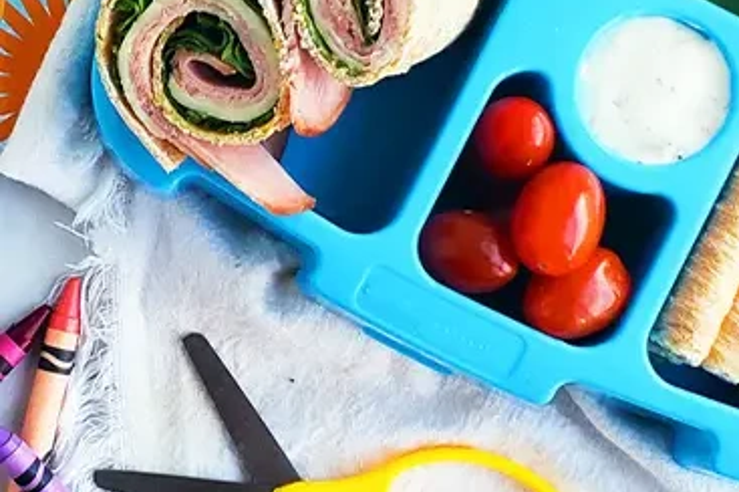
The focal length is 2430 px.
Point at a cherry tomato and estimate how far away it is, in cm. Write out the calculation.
Position in the image: (558, 218)
Edges: (538, 273), (578, 164)
Size in the image = √((578 - 538)² + (273 - 164)²) = 116 px
True size ≈ 3.1 cm
Distance = focal length × true size / size in the image = 2430 × 3.1 / 116 = 64.9 cm
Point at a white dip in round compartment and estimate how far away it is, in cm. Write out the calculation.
Position in the image: (653, 89)
Edges: (578, 79), (729, 103)
Size in the image = √((729 - 578)² + (103 - 79)²) = 153 px
True size ≈ 4.2 cm
Distance = focal length × true size / size in the image = 2430 × 4.2 / 153 = 66.7 cm
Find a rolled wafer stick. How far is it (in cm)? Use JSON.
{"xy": [731, 238], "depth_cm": 66.2}
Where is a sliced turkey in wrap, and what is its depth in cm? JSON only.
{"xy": [204, 61], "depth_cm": 62.4}
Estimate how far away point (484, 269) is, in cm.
66.8
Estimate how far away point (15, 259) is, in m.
0.696
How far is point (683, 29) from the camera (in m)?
0.667
